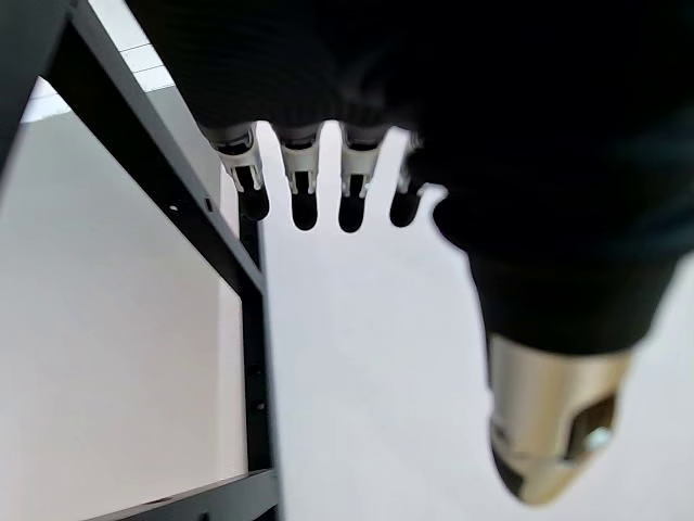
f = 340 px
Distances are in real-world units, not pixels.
Distance (the spot at (637, 377), the spot at (615, 430)):
0.045 meters
the spot at (242, 85) compared to the spot at (637, 377), nearer:
the spot at (242, 85)
closer one (the spot at (347, 103), the spot at (126, 77)):
the spot at (347, 103)
the spot at (243, 97) depth estimate:
0.071 meters
the spot at (660, 310) camera depth:
0.273 meters
the spot at (615, 430) depth value:
0.239 meters
